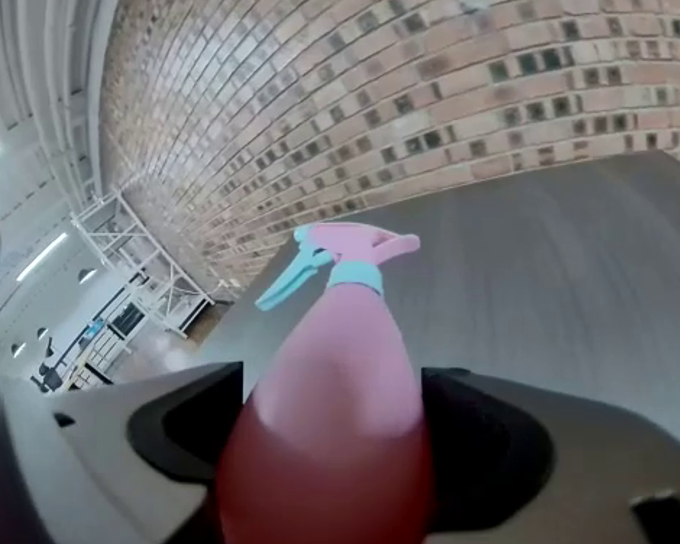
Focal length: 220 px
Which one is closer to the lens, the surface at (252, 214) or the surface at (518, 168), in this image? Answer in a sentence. The nearer one is the surface at (518, 168).
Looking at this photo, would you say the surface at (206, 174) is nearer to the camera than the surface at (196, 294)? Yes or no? yes
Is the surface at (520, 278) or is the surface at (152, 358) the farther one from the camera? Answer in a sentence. The surface at (152, 358) is further.
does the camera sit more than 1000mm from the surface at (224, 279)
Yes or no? yes
